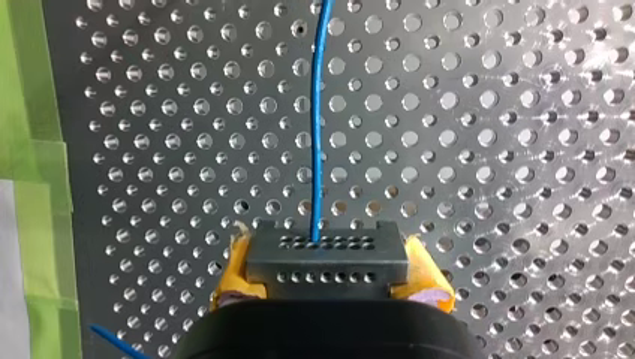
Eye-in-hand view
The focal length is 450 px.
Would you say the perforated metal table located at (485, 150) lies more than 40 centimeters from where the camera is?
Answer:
no
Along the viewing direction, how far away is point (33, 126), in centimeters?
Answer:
28.4 centimeters
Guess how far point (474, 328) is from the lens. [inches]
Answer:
10.5 inches
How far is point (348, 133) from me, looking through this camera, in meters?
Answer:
0.254 meters
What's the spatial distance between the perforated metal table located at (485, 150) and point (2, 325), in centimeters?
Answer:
35.1 centimeters
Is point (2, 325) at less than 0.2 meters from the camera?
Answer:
no
